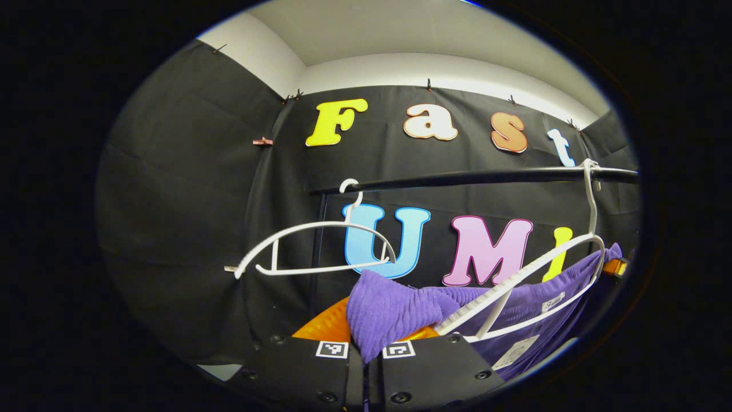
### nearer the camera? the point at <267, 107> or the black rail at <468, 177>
Looks like the black rail at <468, 177>.

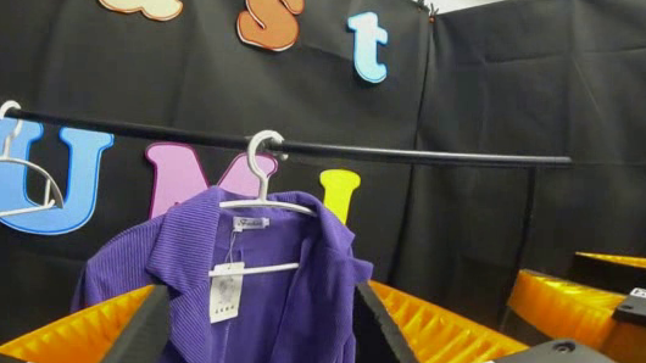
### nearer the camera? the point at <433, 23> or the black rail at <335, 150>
Looks like the black rail at <335, 150>.

